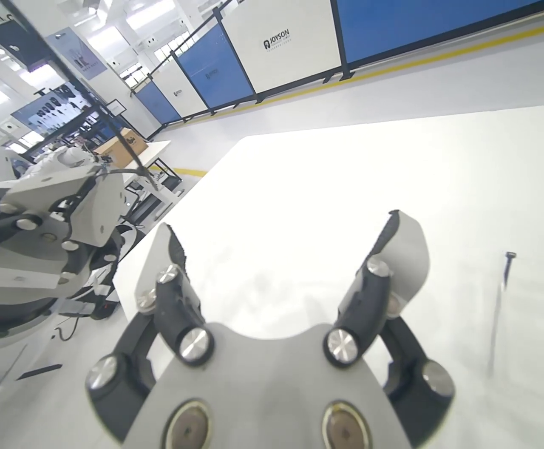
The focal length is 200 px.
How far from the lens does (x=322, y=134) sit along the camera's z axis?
1.539 feet

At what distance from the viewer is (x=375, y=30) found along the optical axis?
1.685 m

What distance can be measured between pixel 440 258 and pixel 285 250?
0.628ft

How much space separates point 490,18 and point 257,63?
218.2 cm

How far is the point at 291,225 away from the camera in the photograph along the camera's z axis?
0.336 metres

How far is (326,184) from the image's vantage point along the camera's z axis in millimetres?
359

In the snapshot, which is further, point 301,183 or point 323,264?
point 301,183

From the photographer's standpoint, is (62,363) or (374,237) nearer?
(374,237)

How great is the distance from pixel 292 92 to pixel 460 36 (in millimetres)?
1552

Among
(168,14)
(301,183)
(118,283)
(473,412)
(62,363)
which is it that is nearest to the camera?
(473,412)

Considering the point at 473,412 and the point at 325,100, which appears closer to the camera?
the point at 473,412

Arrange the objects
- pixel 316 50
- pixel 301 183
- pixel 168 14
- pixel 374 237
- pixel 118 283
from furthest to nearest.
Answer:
pixel 168 14
pixel 316 50
pixel 118 283
pixel 301 183
pixel 374 237

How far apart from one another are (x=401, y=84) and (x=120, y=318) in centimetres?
276.1

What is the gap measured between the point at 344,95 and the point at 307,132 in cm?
171.5

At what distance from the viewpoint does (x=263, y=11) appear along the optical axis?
202.8 cm

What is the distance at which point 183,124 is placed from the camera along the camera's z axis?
12.614ft

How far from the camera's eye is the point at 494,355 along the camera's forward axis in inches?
6.14

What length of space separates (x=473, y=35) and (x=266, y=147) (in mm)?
2175

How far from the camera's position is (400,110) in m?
1.370

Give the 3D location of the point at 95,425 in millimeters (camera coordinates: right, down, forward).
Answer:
(-945, 1107, 972)

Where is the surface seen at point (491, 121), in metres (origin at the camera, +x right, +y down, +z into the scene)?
(0.315, -0.136, 0.280)

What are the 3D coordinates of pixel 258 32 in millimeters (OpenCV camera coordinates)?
(-195, -2105, 2208)

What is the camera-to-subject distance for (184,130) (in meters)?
3.560
